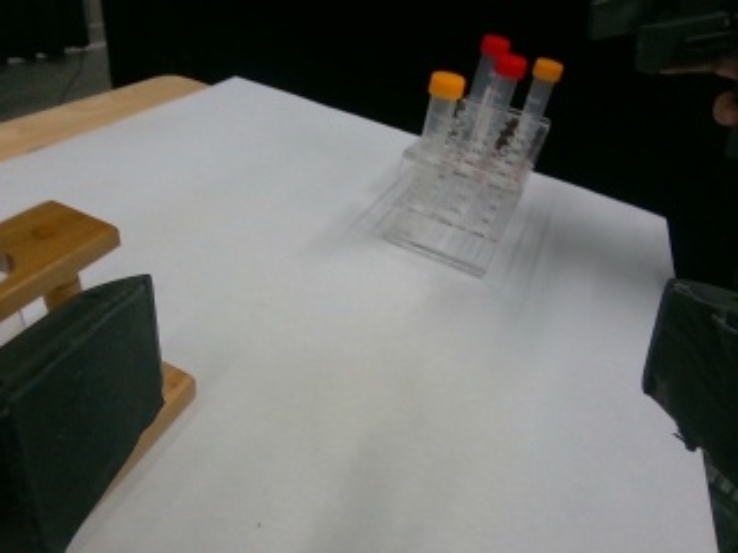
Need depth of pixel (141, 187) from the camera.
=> 0.376 m
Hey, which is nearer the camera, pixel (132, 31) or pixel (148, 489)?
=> pixel (148, 489)
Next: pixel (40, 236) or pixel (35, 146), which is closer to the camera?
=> pixel (40, 236)
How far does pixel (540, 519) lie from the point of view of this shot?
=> 0.223 m
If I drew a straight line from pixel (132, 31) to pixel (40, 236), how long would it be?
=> 1.406 m
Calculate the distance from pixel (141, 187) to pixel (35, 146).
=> 0.144 m
